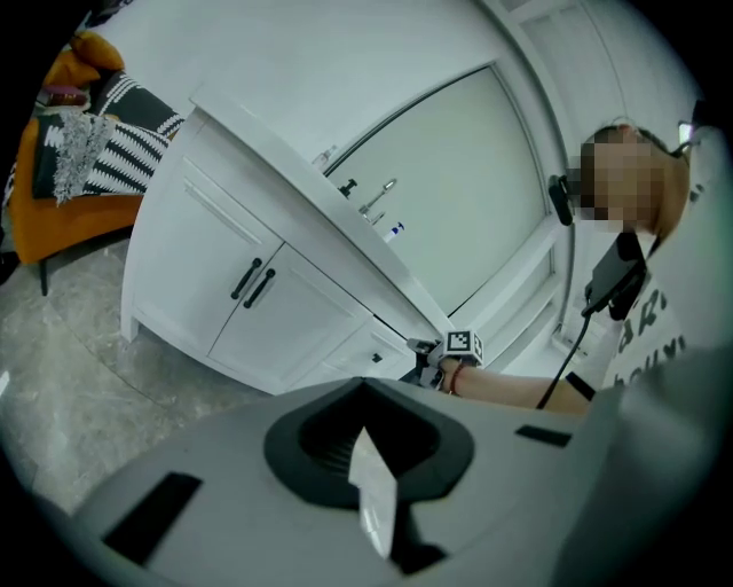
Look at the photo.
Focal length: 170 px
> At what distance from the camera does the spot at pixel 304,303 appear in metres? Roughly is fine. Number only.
0.4
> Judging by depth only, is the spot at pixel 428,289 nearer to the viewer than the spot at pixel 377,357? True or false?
False.
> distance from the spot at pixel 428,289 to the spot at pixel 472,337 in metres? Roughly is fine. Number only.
1.0
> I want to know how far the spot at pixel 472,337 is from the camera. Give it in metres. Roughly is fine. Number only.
0.3
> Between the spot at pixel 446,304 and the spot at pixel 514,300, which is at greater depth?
spot at pixel 514,300
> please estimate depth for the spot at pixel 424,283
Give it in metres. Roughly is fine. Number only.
1.3
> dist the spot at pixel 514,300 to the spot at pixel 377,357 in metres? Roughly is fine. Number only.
2.1
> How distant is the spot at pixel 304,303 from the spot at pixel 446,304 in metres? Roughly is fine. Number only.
1.3
